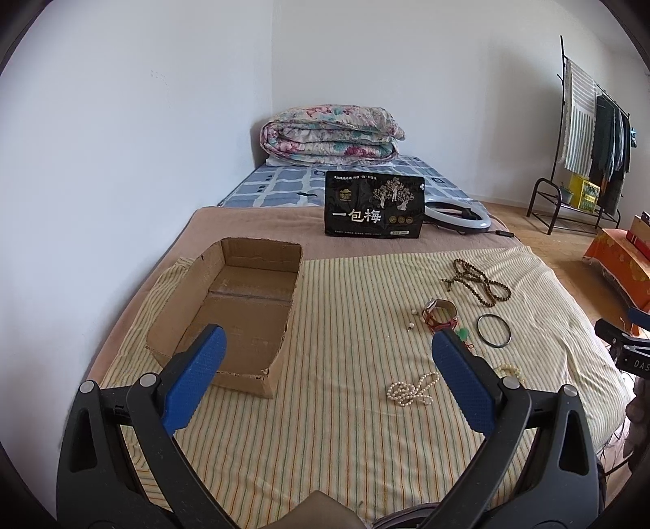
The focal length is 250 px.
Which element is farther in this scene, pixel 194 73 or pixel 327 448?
pixel 194 73

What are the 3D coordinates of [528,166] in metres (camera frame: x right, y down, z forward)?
(1.809, -0.808, 1.578)

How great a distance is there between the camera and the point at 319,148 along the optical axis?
119.4 cm

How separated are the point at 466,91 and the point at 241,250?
1.91m

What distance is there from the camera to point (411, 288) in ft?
1.41

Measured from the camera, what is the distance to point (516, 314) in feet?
1.17

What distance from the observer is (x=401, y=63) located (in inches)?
49.95

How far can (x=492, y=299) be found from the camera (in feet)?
1.28

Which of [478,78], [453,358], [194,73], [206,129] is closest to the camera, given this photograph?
[453,358]

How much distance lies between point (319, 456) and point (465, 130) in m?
2.04

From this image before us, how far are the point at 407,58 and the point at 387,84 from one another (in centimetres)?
26.2

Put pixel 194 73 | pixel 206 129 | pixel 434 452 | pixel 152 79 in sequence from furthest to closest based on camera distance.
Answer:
pixel 206 129 → pixel 194 73 → pixel 152 79 → pixel 434 452

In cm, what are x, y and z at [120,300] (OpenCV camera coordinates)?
(-40.0, 8.5, 35.9)

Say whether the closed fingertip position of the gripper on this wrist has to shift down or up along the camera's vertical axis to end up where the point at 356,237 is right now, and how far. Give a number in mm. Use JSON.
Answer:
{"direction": "up", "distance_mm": 79}

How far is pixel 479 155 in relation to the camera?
1.60 meters

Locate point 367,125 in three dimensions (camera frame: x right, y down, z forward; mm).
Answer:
(201, -646, 1109)

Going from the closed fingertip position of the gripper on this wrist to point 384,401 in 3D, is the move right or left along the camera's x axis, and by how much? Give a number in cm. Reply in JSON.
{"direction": "right", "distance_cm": 7.0}

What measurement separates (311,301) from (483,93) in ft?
6.58

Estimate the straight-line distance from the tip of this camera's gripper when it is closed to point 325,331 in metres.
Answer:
0.23

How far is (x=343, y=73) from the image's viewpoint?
133.9 centimetres

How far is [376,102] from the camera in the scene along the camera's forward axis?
1446mm

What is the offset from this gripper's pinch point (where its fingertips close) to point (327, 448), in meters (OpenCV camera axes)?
(0.001, 0.170, 0.080)

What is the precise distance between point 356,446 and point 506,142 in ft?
7.40

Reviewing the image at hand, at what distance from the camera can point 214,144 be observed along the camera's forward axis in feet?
2.44

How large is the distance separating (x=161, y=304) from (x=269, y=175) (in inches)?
33.92

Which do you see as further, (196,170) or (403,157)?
(403,157)
